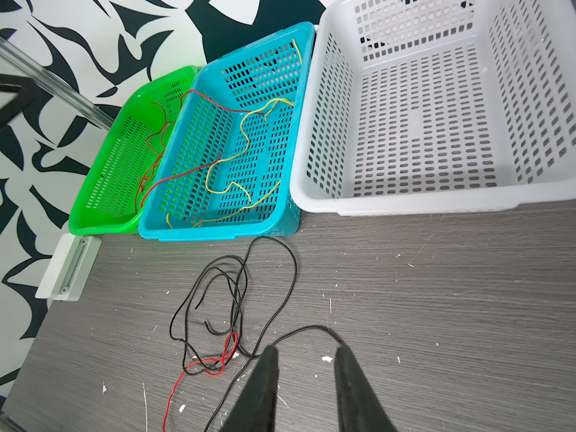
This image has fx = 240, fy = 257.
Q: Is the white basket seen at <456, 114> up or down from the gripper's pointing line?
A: up
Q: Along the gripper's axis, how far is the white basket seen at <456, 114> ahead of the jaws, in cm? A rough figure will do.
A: 29cm
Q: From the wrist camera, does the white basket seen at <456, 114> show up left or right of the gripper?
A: right
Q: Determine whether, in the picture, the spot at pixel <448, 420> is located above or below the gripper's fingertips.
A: below
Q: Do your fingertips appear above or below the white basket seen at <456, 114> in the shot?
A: below
